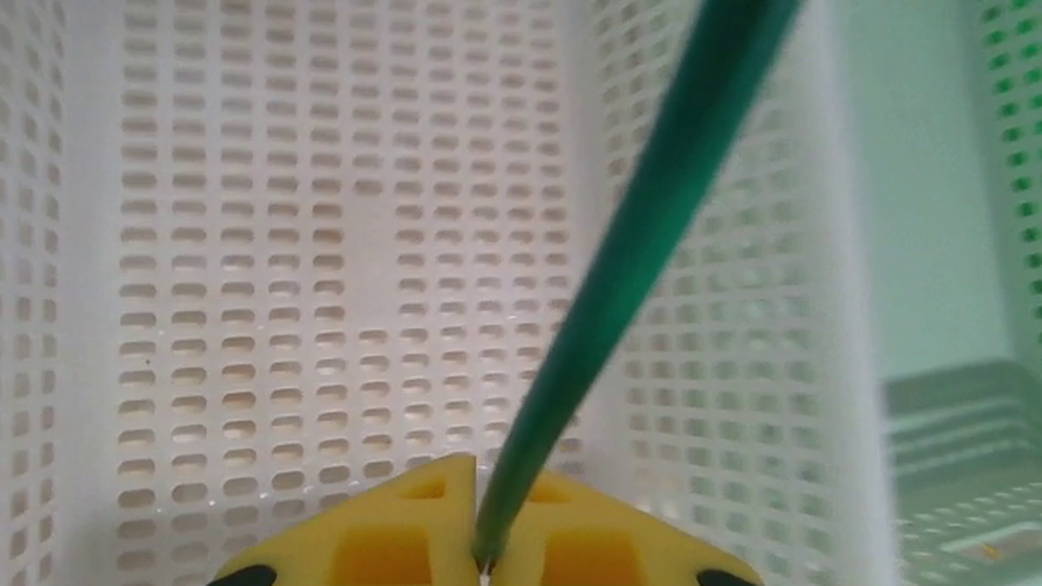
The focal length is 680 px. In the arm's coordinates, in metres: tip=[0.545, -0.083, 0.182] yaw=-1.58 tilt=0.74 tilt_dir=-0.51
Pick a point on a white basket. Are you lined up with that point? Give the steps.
White basket: pixel (298, 98)
Spot straight below the gripper: (302, 421)
Error right in the picture ≈ -0.008 m
Error up in the picture ≈ 0.117 m
Picture right, in the arm's axes = (cos(yaw), sin(yaw)) = (cos(-1.58), sin(-1.58)) = (-0.009, -1.000)
Picture up, in the arm's axes = (-sin(yaw), cos(yaw)) = (1.000, -0.009)
Move = error right * picture right + error up * picture up = -0.008 * (-0.009, -1.000) + 0.117 * (1.000, -0.009) = (0.117, 0.007) m
Goal = tip + move = (0.545, -0.083) + (0.117, 0.007) = (0.662, -0.076) m
Length of the move = sqrt(0.117^2 + 0.007^2) = 0.117 m
Lined up (within 0.02 m)? 0.117 >= 0.02, so no
